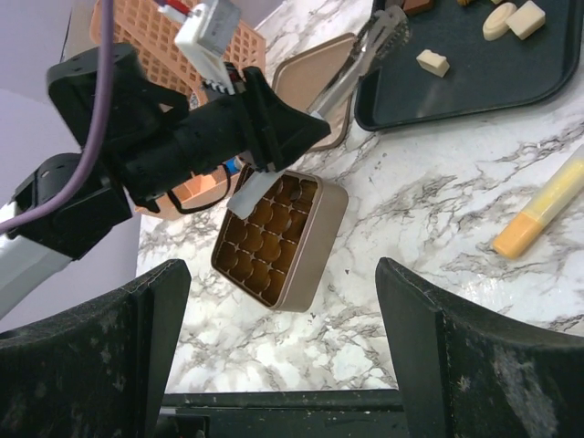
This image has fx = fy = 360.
Which word, left or right, makes 'the yellow tube is not to the ___ of the gripper' true from the camera's view?
left
Gust hitting the yellow tube on its centre-facing side: would it move right or left in the photo?
right
